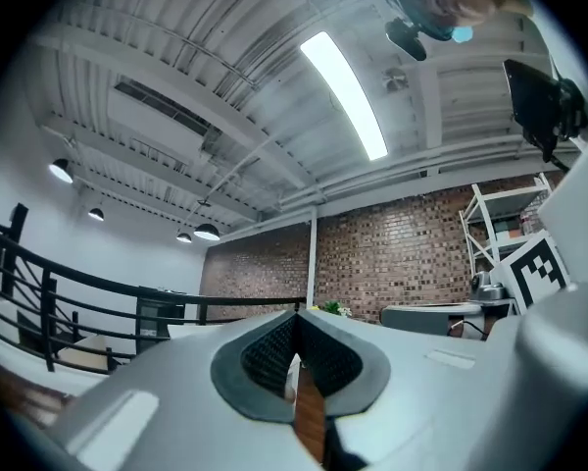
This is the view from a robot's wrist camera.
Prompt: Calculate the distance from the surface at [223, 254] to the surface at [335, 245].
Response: 4.05 metres.

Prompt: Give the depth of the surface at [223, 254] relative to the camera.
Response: 4.87 metres.

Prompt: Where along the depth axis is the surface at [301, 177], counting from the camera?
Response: 2.27 metres.

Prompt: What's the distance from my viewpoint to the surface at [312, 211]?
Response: 2.64 metres.

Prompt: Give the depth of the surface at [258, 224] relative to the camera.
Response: 3.66 metres.

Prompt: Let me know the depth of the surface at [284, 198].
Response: 2.58 metres.

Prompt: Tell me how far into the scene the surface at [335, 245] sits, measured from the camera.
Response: 2.33 metres.

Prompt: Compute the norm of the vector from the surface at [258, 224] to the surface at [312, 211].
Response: 1.60 metres.

